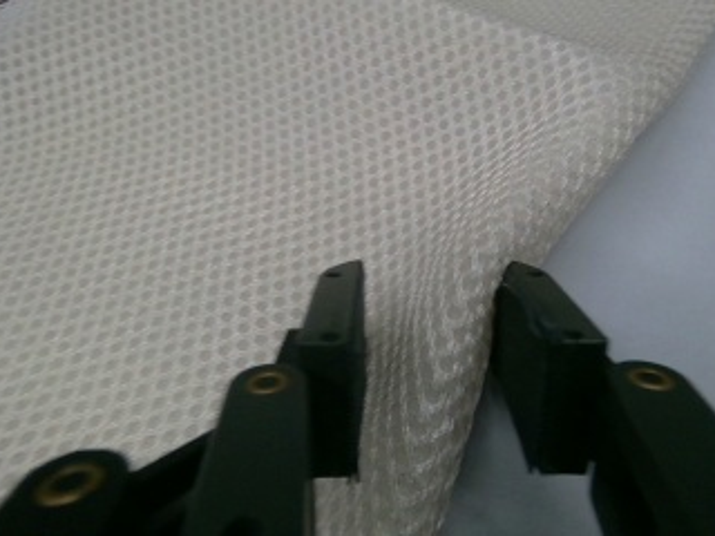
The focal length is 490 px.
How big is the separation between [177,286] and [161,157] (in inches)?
2.23

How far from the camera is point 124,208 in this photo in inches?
6.45

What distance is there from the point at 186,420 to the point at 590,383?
0.277 ft

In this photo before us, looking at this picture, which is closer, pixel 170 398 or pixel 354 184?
pixel 170 398

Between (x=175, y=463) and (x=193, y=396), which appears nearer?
(x=175, y=463)

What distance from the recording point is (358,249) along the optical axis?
13.1 cm

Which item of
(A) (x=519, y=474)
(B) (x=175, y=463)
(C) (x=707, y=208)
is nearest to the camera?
(B) (x=175, y=463)

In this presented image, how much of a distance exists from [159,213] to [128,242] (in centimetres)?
1.3

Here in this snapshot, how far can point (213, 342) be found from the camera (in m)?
0.12

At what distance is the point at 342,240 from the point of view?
0.442 ft

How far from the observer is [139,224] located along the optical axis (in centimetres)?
15.8

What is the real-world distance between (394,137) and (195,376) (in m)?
0.09

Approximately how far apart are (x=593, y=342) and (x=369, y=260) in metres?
0.07

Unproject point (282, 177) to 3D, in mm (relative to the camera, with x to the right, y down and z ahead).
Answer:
(-23, -29, 156)

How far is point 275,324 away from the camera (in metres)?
0.12

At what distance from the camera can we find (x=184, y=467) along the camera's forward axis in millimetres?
63

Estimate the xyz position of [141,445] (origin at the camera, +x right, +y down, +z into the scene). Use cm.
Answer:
(-4.6, 3.8, 10.7)

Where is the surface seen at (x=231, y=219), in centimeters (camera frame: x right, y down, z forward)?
(-3.8, -1.5, 15.1)

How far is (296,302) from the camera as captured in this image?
0.409 feet

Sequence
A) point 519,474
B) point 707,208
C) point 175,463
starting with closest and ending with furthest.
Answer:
point 175,463, point 519,474, point 707,208

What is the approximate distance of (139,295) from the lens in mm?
137

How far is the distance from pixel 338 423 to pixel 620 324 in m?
0.09

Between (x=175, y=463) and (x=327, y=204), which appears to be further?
(x=327, y=204)
